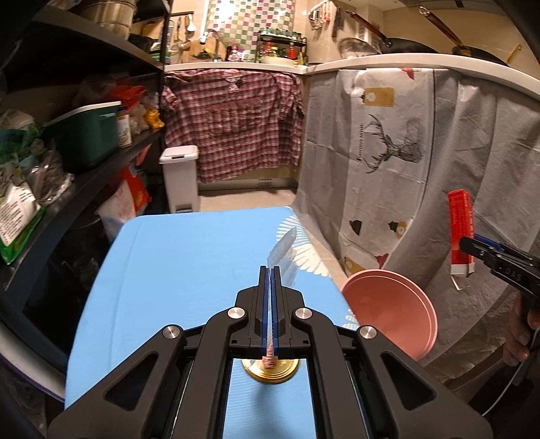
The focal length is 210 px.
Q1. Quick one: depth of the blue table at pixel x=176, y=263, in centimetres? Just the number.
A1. 36.8

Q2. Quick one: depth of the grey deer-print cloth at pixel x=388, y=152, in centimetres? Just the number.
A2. 50.2

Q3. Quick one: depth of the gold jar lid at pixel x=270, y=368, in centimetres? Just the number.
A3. 21.4

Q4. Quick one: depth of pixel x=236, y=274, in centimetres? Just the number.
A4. 36.7

